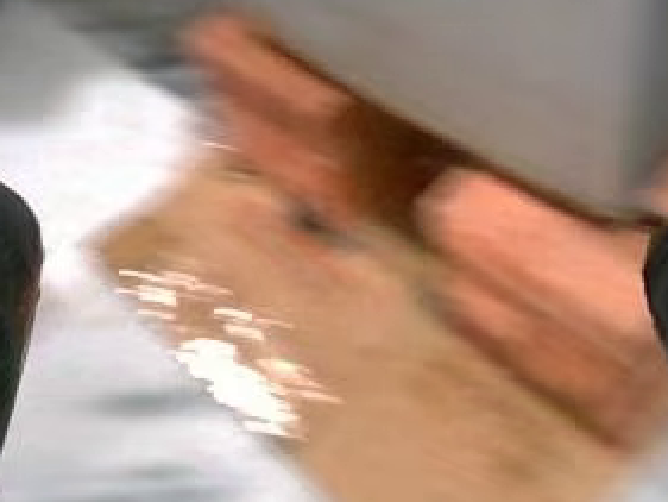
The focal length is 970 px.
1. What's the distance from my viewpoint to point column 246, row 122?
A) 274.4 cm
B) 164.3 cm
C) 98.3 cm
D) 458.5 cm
C)
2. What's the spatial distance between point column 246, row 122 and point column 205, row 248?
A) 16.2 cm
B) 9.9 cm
A)
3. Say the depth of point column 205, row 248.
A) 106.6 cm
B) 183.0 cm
A)
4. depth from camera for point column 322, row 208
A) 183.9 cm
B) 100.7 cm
B)
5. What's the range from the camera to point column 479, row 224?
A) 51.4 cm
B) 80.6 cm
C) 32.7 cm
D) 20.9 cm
B)
